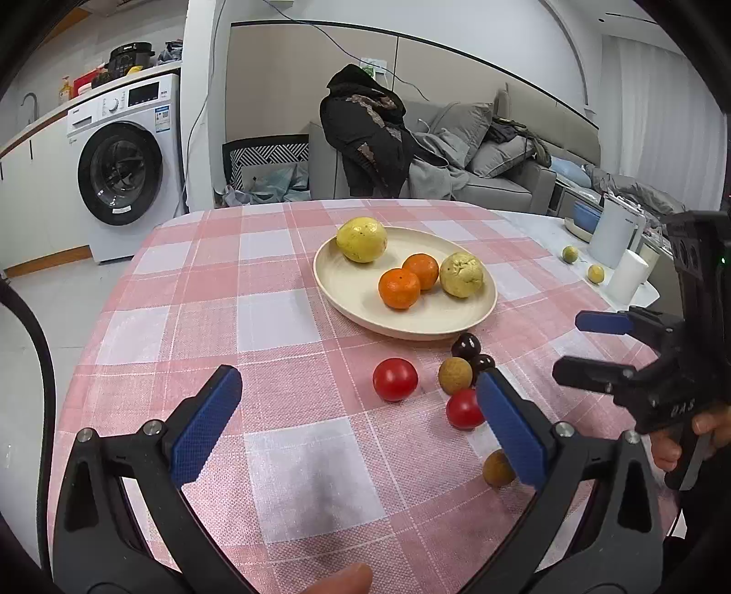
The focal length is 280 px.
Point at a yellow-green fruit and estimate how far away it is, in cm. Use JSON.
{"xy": [361, 240], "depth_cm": 29.5}
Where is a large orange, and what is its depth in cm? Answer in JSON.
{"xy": [399, 287], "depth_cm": 25.0}
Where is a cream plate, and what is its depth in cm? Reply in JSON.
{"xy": [348, 285], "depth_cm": 29.2}
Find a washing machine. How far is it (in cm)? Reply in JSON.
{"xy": [140, 201], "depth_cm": 86.3}
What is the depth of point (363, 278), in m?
0.30
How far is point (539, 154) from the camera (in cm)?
119.8
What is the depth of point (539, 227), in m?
0.82
